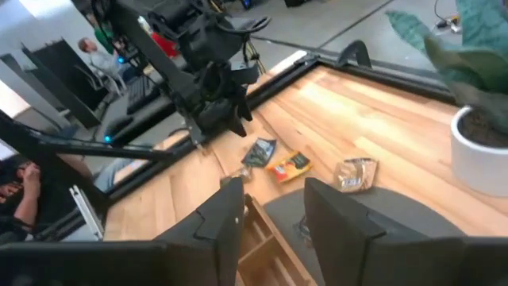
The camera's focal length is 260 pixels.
(1) If this photo were cut into a left photo and a right photo, which one, right or left, would the white pot @ (479, 161) mostly fit into?
Solution: Right.
(2) Between saying the white pot @ (479, 161) is on the photo's right and saying it is on the photo's left, which is the mistake, the second or the first?
Solution: The second.
